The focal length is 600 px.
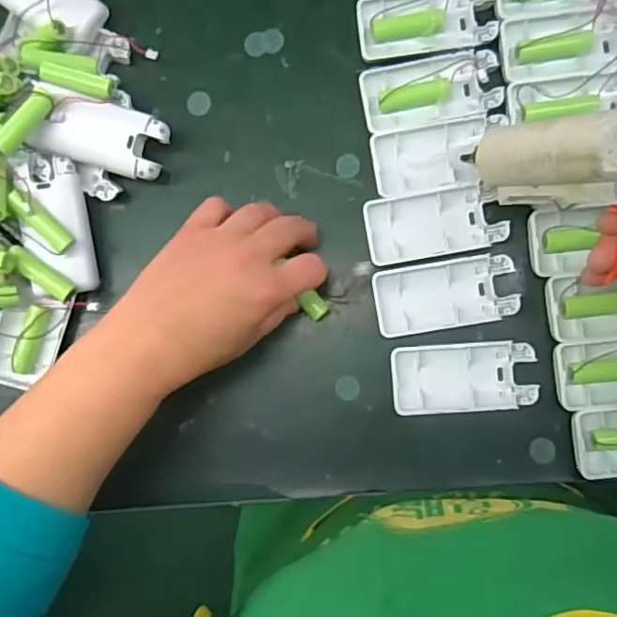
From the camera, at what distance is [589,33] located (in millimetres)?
410

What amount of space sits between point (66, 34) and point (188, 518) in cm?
114.8

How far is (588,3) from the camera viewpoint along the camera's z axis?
0.411 metres

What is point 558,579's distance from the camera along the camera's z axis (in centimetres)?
27.4

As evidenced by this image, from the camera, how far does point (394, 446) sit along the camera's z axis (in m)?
0.418

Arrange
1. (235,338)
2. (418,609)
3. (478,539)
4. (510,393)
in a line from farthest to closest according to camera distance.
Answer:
(510,393)
(235,338)
(478,539)
(418,609)

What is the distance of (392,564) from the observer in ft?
0.981

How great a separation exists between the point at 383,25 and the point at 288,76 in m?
0.076

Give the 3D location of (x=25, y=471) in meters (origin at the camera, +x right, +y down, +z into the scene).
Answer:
(-0.151, 0.087, 0.319)

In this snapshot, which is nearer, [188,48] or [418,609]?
[418,609]

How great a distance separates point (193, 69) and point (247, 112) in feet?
0.171

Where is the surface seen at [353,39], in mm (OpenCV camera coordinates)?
(33, -194, 430)

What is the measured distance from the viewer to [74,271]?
16.30 inches

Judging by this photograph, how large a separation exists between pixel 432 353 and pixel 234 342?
0.481 ft

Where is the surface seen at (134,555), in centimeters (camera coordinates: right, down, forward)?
(-34.3, 48.8, 117.7)

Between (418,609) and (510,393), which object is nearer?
(418,609)

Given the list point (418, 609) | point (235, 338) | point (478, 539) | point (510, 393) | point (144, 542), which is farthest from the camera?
point (144, 542)

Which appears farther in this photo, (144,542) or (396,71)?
(144,542)

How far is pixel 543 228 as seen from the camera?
40.7cm

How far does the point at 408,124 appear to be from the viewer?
42.0cm

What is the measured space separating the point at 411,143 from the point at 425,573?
27.9 centimetres

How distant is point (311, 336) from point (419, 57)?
0.694 feet

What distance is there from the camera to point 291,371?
0.423 metres
